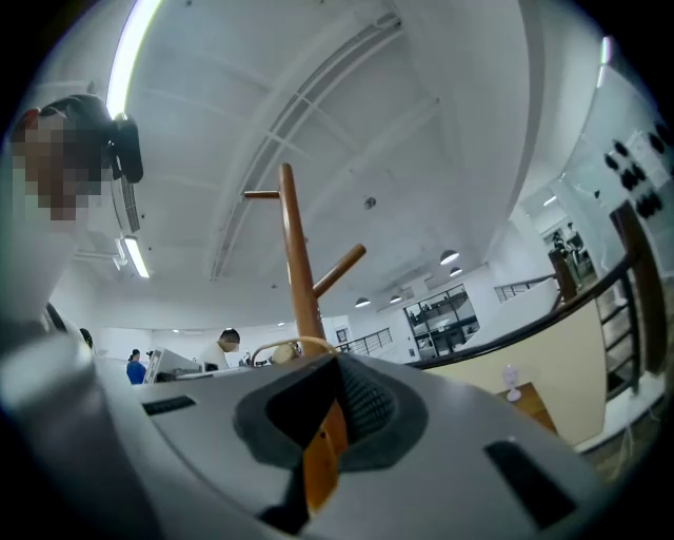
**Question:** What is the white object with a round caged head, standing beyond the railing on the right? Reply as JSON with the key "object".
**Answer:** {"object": "fan"}

**Question:** Estimate how far from the lens point [385, 234] is. Give it in centimetres. Leave out the unit.
**Answer:** 411

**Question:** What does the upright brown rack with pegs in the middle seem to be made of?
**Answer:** wood

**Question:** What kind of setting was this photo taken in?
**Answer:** a large indoor room

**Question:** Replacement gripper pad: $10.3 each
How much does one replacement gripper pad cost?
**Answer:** $10.3

**Question:** What's the camera depth reading for the pole at [300, 269]? Give it in centimetres. Leave out the unit.
**Answer:** 21

**Question:** What's the depth of point [279, 268] in this frame? Give it in centimetres. Leave out the unit.
**Answer:** 445

